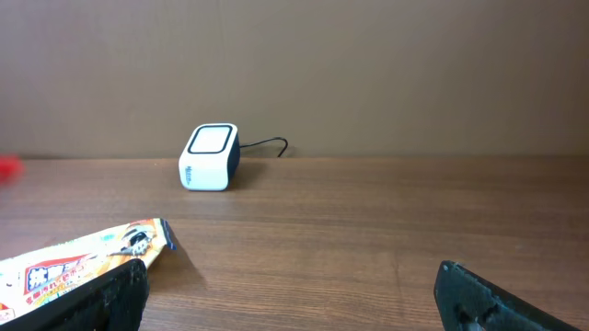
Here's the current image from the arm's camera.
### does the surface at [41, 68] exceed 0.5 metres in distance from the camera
yes

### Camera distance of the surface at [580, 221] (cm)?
Somewhere near 39.0 centimetres.

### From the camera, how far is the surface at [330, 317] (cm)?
It's about 28.7 centimetres away.

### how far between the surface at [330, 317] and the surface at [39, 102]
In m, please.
Around 0.791 metres, point to point.

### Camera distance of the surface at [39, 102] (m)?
0.682 metres.

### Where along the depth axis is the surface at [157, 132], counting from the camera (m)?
Looks like 0.675 metres.

